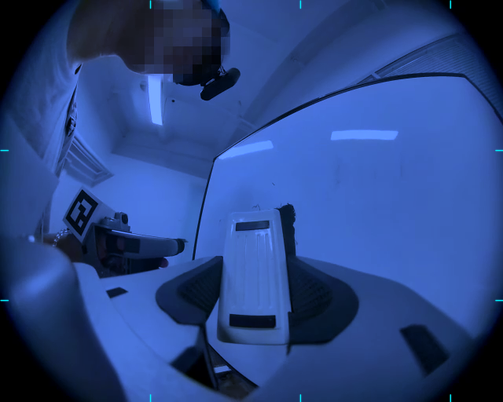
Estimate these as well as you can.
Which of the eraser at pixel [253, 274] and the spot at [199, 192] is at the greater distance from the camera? I'd go with the spot at [199, 192].
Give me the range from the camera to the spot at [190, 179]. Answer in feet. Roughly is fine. Its depth is about 8 ft.
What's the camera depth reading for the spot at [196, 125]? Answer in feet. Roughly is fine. About 7 ft from the camera.
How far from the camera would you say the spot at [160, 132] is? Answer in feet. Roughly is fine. Roughly 7 ft.
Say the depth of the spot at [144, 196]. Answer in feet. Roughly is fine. Somewhere near 6 ft.
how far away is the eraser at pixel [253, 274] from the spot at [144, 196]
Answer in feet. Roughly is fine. Close to 10 ft.
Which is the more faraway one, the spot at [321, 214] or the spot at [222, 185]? The spot at [222, 185], I'd say.
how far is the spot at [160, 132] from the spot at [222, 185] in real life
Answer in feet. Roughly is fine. My estimate is 10 ft.
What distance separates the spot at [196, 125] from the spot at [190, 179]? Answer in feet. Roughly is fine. It comes to 4 ft.
